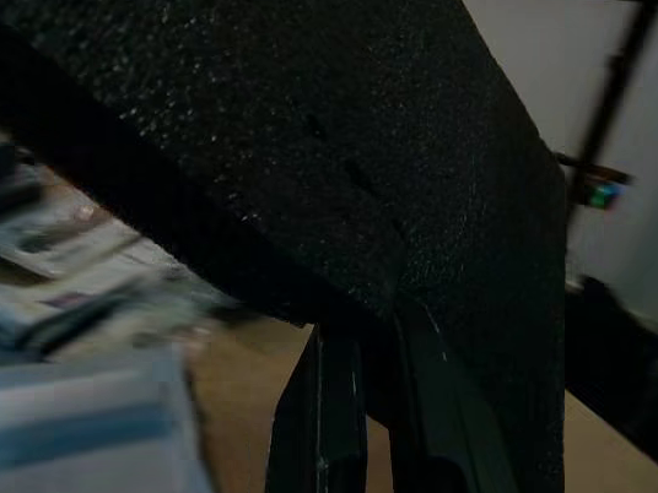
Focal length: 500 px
| depth order point (442, 4) vs point (427, 216) - farther | point (442, 4) |
| estimated depth of point (75, 256) (cm) | 37.7 |
| distance between point (427, 216) and point (75, 256) (cm) | 33.4 |
| point (98, 336) depth value (cm) | 29.6 |
| camera-to-point (411, 120) distance (cm) | 12.8 |
| camera-nearest of point (60, 211) and point (95, 39) | point (95, 39) |
